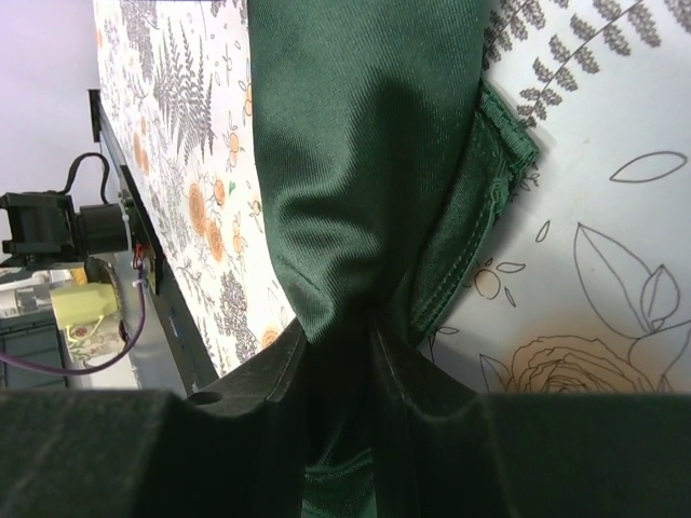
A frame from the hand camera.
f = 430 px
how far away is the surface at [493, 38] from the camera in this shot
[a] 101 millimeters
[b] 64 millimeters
a
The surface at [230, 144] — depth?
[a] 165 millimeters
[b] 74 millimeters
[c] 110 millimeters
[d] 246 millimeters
d
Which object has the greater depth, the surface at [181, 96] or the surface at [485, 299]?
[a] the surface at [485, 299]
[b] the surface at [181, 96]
b
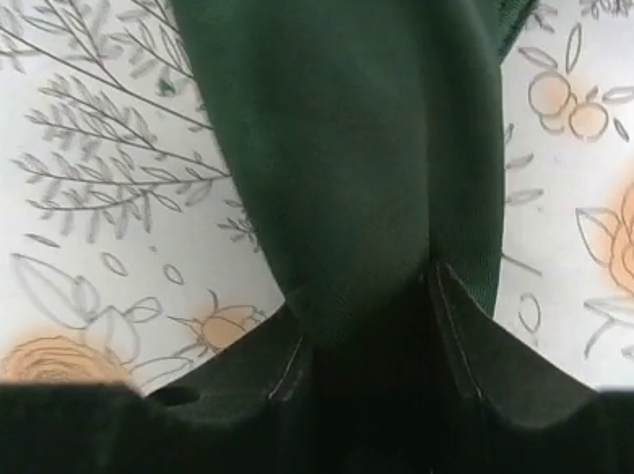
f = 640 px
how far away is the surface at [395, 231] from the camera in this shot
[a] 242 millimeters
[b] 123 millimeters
b
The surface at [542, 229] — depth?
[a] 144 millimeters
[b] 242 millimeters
a
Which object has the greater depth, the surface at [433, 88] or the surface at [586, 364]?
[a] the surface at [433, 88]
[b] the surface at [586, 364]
b
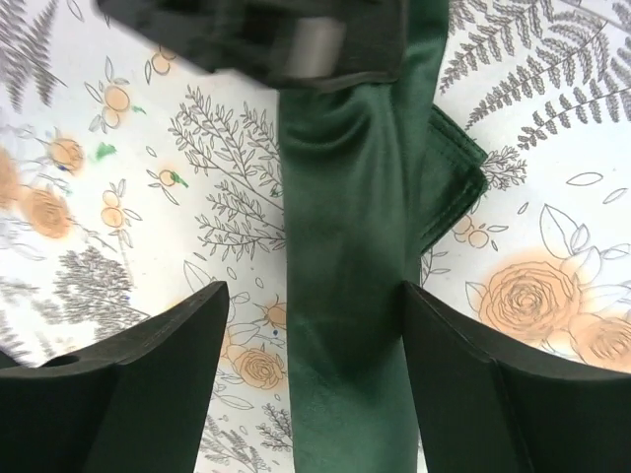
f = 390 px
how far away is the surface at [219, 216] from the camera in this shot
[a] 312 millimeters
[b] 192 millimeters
b
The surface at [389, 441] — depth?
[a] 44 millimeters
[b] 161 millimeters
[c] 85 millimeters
b
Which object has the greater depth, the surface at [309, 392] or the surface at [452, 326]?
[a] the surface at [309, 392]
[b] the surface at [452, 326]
a
